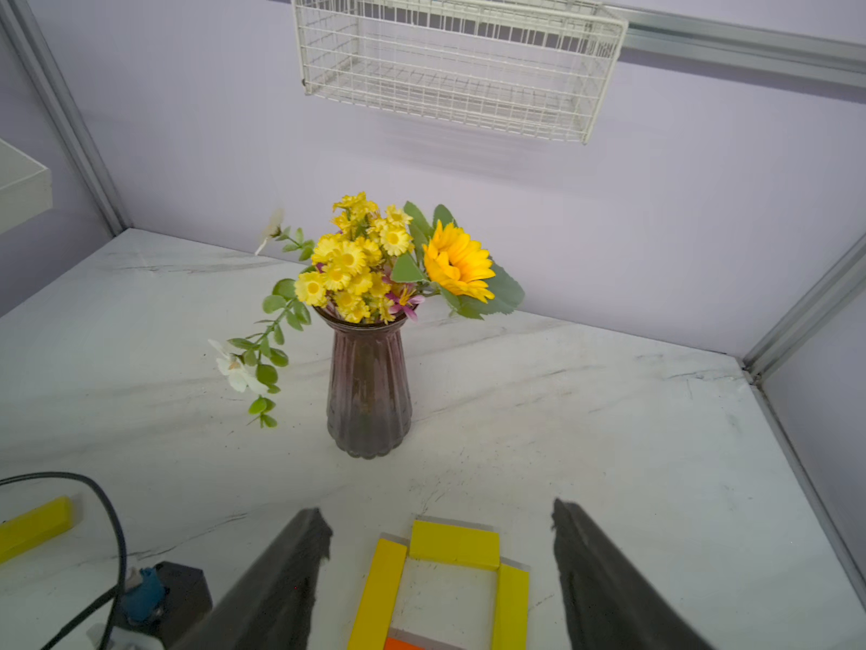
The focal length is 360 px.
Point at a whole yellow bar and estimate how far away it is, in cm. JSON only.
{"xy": [443, 543], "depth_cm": 37.1}
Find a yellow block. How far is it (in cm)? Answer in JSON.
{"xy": [39, 520], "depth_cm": 35.0}
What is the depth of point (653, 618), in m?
0.060
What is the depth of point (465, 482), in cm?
43.3
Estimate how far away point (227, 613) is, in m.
0.062
